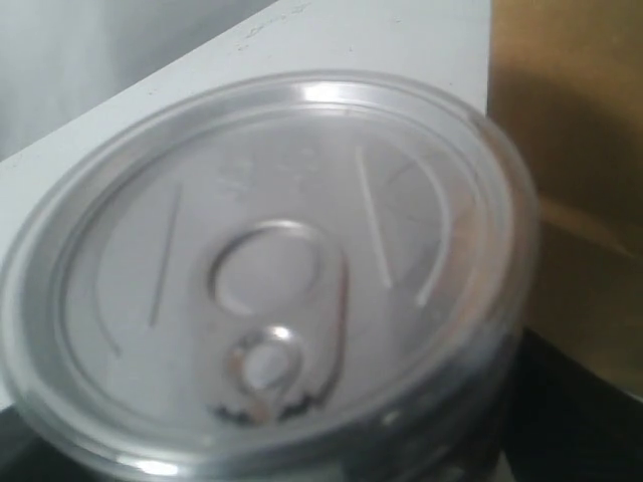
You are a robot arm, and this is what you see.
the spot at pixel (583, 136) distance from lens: 11 cm
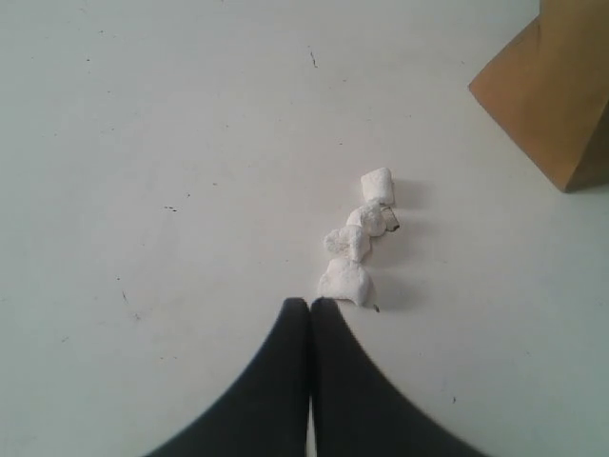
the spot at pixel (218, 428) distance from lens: 7 cm
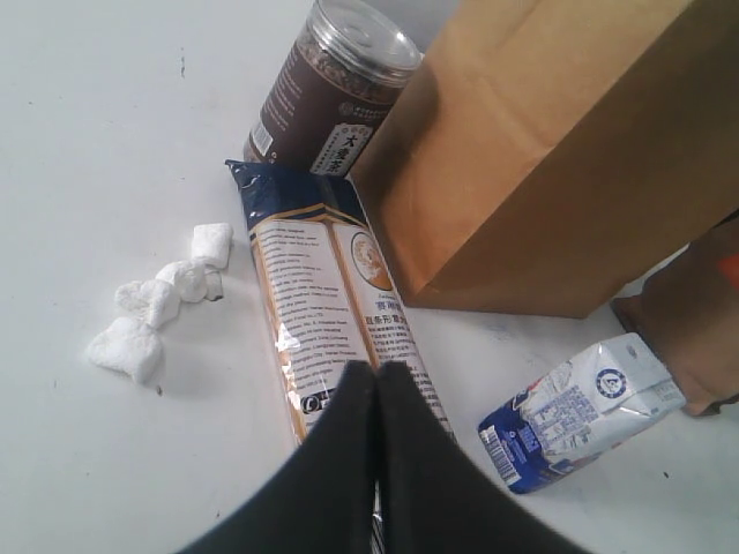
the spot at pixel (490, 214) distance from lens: 32 cm
